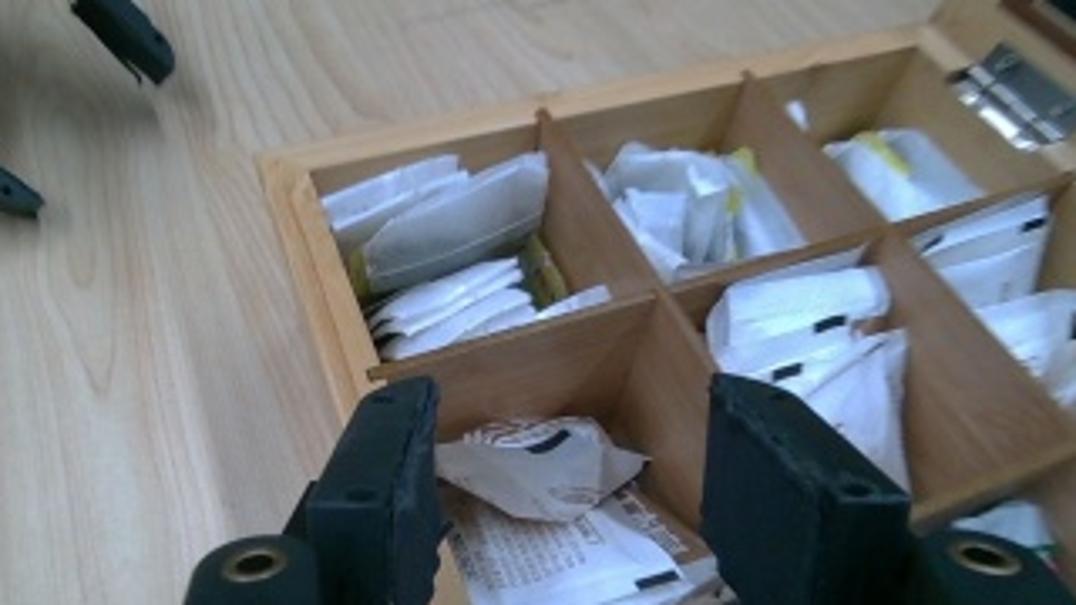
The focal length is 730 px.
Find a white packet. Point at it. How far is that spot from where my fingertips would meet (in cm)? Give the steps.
Where the fingertips would meet: at (567, 436), depth ≈ 11.2 cm
White packet: at (472, 220), depth ≈ 20.4 cm
Forward = object depth - fingertip depth = 20.4 - 11.2 = 9.2 cm
Right of the fingertips ≈ -1.9 cm
Down from the fingertips ≈ -5.4 cm
Straight-line distance = sqrt(forward^2 + right^2 + down^2) = sqrt(9.2^2 + (-1.9)^2 + (-5.4)^2) = 10.8 cm
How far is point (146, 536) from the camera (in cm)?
21.0
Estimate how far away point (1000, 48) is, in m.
0.233
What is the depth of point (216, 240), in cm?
27.4
